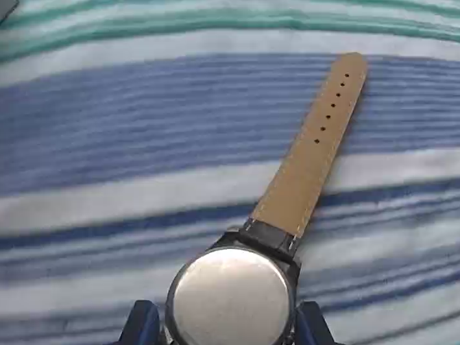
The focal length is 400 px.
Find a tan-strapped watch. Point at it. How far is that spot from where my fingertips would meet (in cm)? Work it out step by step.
Where the fingertips would meet: pixel (222, 314), depth ~ 13.1 cm
Tan-strapped watch: pixel (232, 300), depth ~ 10.2 cm
Forward = object depth - fingertip depth = 10.2 - 13.1 = -2.9 cm
Right of the fingertips ~ 0.3 cm
Down from the fingertips ~ -1.1 cm
Total distance = sqrt(forward**2 + right**2 + down**2) = sqrt((-2.9)**2 + 0.3**2 + (-1.1)**2) = 3.1 cm
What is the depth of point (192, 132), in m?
0.153
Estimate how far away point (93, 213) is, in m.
0.139
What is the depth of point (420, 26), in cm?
18.8
